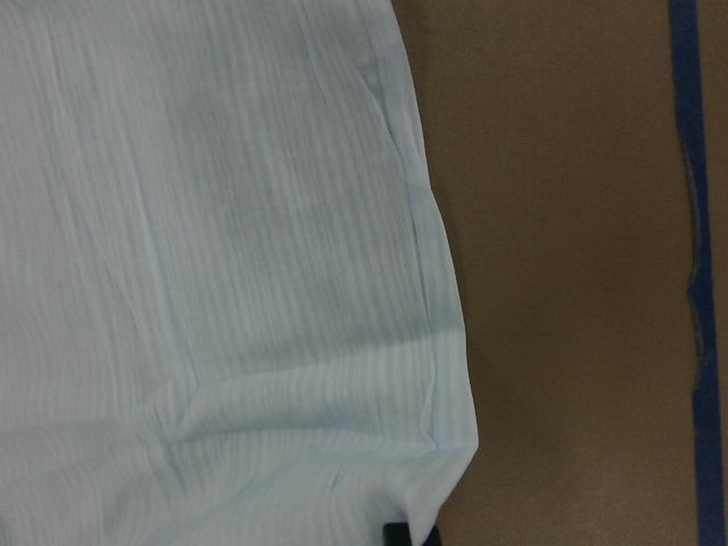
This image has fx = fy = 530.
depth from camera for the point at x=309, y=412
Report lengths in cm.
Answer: ~23 centimeters
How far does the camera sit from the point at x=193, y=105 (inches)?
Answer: ~9 inches
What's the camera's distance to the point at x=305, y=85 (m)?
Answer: ~0.22 meters
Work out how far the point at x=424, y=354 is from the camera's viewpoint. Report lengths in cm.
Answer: ~22 centimeters
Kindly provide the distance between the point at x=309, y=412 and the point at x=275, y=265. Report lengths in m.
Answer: ~0.07 meters
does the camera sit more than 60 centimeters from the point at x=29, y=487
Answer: Nope
